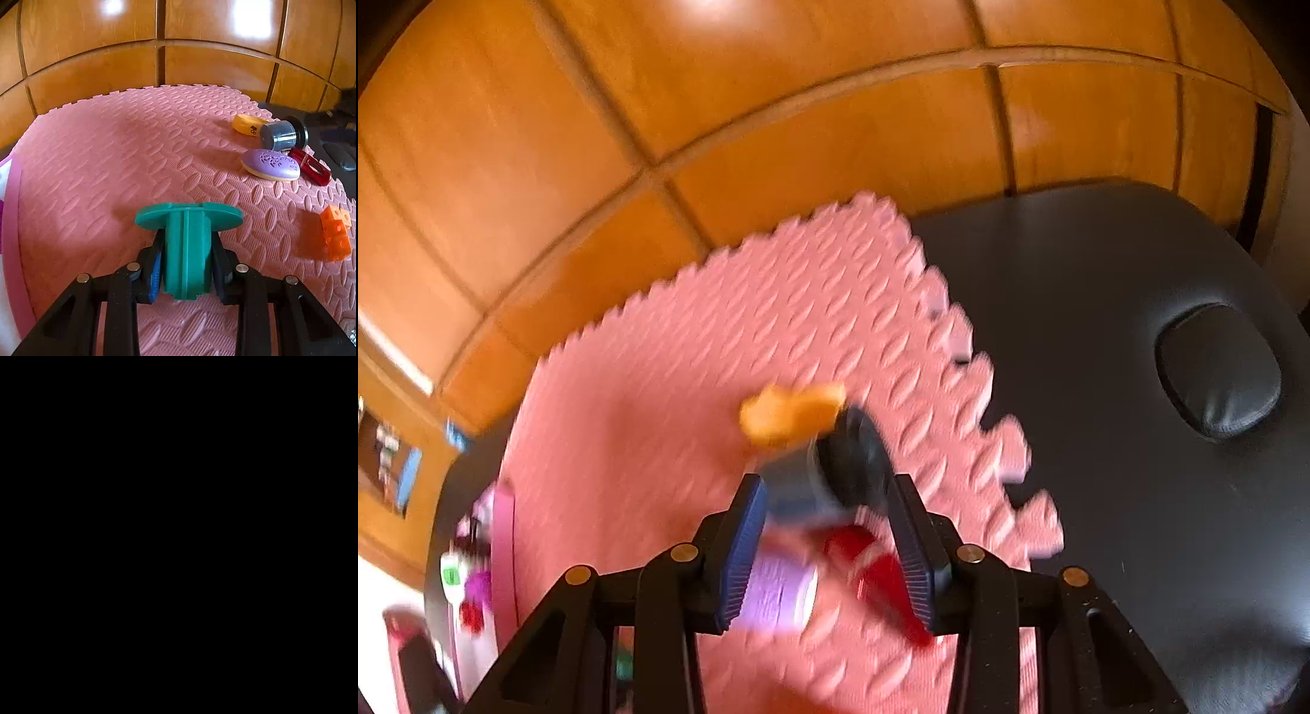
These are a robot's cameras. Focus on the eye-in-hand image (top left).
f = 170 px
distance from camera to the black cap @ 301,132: 18.0 centimeters
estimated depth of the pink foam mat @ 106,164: 18.5 centimeters
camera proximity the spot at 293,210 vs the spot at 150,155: the spot at 293,210
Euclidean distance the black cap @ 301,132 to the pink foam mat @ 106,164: 25.7 centimeters
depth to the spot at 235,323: 7.8 centimeters
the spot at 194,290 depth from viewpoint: 7.4 centimeters
